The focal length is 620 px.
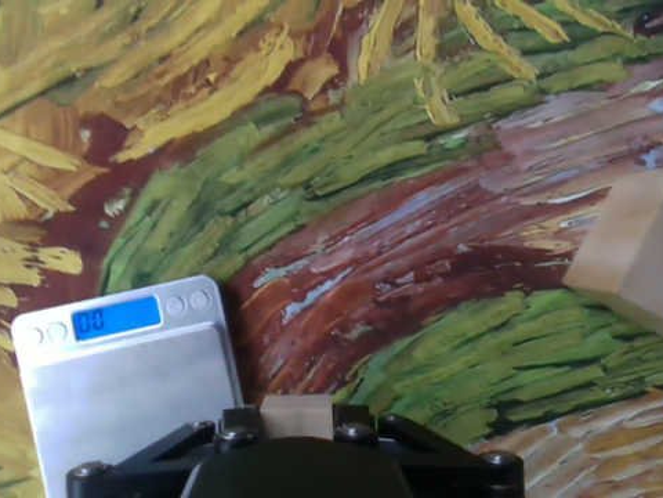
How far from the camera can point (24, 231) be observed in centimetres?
31.3

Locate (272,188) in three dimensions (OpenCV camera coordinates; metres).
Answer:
(-0.030, -0.030, 0.314)

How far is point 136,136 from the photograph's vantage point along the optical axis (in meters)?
0.314

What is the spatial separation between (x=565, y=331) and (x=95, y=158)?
0.824 ft

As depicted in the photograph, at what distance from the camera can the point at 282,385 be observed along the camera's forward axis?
317mm

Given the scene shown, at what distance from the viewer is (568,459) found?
1.041 feet

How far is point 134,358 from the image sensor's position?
0.304 metres

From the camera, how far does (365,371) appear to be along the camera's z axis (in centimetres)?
31.7

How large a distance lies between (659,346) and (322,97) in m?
0.207

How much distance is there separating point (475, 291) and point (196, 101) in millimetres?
170

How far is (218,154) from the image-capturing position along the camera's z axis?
0.315 metres

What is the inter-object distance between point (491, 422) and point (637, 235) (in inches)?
4.57

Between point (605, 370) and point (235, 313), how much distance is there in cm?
18.6

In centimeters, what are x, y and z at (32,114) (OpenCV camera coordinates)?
(-15.3, -6.9, 31.3)

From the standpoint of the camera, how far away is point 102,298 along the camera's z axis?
30.7 cm

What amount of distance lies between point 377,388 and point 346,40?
175 millimetres

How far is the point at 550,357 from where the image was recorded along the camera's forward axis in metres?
0.315

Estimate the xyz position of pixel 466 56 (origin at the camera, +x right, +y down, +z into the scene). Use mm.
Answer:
(67, -96, 313)
